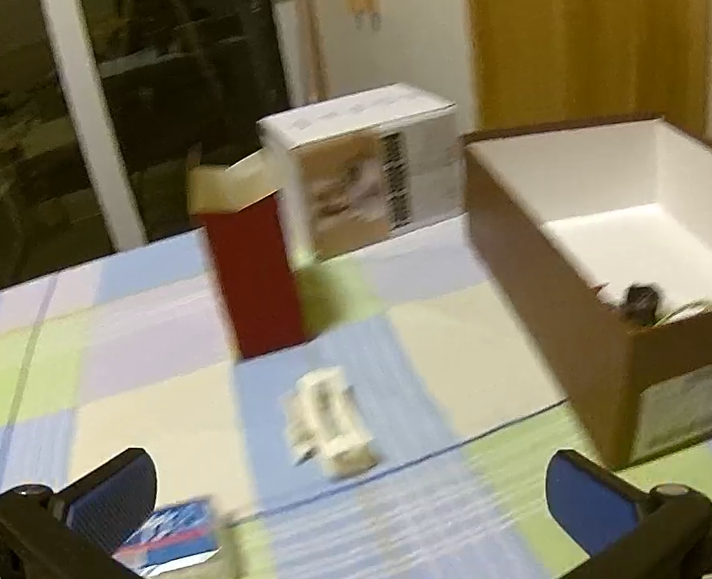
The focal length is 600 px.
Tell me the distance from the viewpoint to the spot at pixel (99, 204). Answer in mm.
1748 mm

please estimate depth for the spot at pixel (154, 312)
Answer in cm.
59.3 cm

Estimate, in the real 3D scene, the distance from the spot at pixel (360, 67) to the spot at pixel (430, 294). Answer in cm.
79.3 cm

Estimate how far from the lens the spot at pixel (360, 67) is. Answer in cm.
118.9 cm

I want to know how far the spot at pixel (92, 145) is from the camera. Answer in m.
1.565 m

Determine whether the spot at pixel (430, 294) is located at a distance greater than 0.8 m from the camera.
Nope

